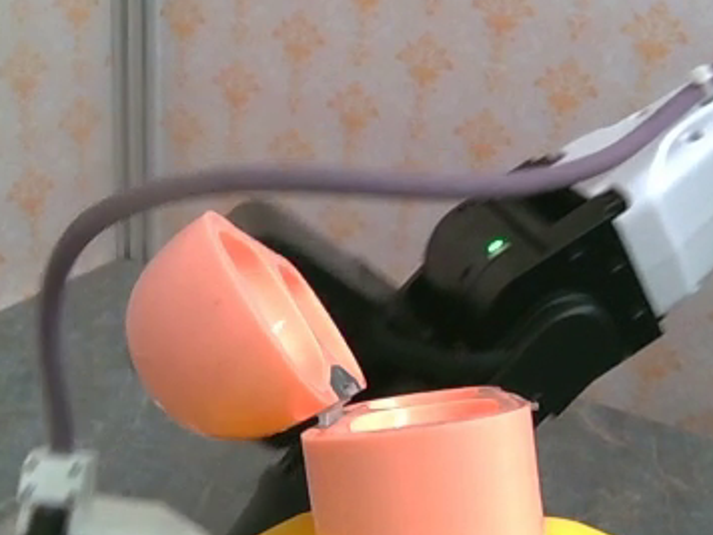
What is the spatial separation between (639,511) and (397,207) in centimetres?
39.5

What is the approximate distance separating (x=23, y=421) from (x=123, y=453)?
3.58 inches

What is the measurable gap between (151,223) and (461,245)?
752mm

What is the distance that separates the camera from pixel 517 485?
0.217 feet

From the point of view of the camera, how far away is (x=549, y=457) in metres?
0.659

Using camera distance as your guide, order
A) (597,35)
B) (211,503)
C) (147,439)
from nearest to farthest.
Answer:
(211,503) < (147,439) < (597,35)

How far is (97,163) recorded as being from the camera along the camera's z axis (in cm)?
92.6

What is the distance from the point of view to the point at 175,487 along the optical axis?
0.590 meters

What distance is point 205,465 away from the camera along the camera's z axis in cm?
61.7

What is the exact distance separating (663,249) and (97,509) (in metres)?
0.215

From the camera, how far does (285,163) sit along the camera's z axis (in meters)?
0.884

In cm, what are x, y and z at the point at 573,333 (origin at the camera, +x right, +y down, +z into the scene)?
(7.1, 2.2, 25.1)

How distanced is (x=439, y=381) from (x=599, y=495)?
1.387ft

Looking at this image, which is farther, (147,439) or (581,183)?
(147,439)

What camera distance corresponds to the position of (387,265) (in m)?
0.870

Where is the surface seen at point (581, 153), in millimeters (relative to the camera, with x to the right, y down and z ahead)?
(85, -43, 289)

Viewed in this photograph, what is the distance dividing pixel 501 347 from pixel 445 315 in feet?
0.105

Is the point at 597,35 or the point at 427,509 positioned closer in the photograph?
the point at 427,509

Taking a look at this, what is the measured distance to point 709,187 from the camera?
0.860 feet

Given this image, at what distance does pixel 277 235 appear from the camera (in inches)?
9.59

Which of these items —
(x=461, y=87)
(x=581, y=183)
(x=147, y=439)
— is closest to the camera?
(x=581, y=183)

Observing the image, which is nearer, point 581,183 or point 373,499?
point 373,499

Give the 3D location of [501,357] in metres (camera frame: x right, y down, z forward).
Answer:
(0.047, 0.029, 0.252)
